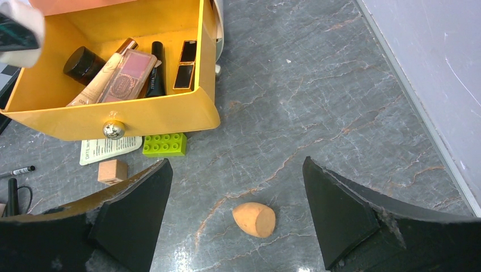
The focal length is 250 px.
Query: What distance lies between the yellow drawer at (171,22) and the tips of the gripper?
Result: Roughly 11.0 inches
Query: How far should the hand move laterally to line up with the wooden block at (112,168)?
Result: 7.4 inches to the left
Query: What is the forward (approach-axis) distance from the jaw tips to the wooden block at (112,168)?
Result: Roughly 4.4 inches
